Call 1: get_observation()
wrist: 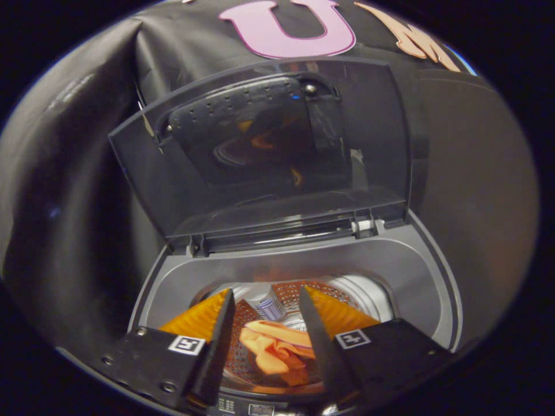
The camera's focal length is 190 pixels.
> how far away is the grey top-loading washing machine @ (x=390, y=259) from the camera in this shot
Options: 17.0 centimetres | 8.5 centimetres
17.0 centimetres
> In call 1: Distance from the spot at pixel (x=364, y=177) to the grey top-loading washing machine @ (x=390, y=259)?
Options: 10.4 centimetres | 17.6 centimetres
10.4 centimetres
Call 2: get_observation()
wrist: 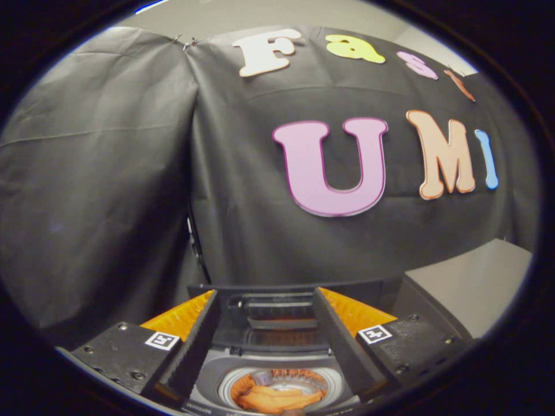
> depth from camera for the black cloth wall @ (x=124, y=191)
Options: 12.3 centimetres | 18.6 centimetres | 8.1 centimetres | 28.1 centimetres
28.1 centimetres
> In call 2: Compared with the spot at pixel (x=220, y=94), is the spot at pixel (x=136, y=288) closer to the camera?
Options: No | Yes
Yes
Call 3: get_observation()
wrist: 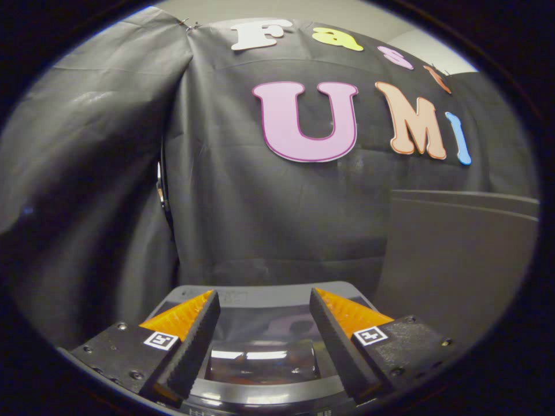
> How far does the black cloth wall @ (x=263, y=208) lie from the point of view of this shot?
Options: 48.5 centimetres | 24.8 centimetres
48.5 centimetres
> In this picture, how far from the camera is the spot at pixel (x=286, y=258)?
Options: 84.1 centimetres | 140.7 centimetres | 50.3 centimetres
50.3 centimetres
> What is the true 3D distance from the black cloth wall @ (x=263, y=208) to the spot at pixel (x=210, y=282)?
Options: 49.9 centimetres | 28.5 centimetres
28.5 centimetres
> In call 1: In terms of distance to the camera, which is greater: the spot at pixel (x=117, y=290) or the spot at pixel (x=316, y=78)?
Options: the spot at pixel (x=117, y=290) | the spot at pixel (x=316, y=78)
the spot at pixel (x=117, y=290)
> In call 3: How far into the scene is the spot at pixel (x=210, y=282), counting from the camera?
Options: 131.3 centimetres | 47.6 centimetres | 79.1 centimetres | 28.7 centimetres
47.6 centimetres
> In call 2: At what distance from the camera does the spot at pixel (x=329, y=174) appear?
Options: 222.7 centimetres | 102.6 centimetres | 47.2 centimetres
47.2 centimetres
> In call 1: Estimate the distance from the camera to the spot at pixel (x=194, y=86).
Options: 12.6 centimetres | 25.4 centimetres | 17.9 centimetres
12.6 centimetres
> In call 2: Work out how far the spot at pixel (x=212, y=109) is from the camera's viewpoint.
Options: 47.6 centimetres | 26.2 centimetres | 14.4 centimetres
47.6 centimetres
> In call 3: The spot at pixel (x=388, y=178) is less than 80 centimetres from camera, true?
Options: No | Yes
Yes
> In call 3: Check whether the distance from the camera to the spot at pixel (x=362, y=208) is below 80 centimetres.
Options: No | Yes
Yes
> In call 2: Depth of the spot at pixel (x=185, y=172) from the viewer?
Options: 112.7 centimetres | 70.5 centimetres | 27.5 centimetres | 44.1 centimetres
44.1 centimetres
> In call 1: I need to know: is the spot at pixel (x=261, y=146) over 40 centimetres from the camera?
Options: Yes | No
No
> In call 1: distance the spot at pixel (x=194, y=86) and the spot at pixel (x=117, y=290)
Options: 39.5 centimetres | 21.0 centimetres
39.5 centimetres
